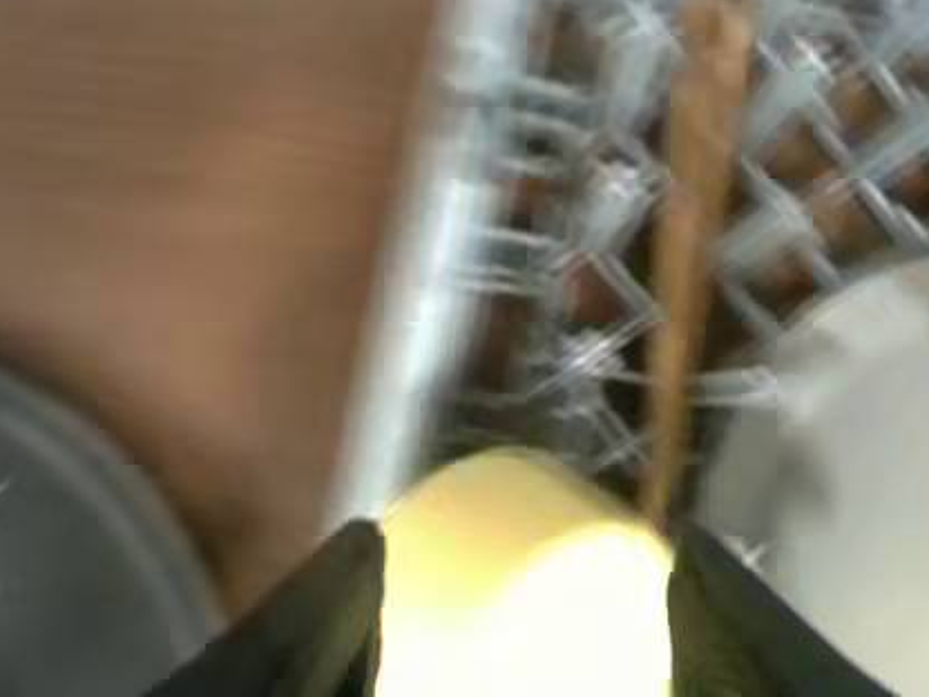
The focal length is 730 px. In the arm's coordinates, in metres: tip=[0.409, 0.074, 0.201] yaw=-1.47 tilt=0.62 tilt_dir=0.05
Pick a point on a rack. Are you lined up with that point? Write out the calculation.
Rack: pixel (885, 74)
Going straight down, the gripper lands at: (507, 495)
Offset right in the image ≈ 0.169 m
Offset up in the image ≈ 0.176 m
Image right, in the arm's axes = (cos(yaw), sin(yaw)) = (cos(-1.47), sin(-1.47)) = (0.101, -0.995)
Image up, in the arm's axes = (-sin(yaw), cos(yaw)) = (0.995, 0.101)
Move = offset right × image right + offset up × image up = 0.169 × (0.101, -0.995) + 0.176 × (0.995, 0.101) = (0.192, -0.150) m
New position = tip + move = (0.409, 0.074) + (0.192, -0.150) = (0.601, -0.076) m
Distance to move = √(0.192² + (-0.150)²) = 0.244 m
Lined up (within 0.02 m)? 0.244 ≥ 0.02, so no
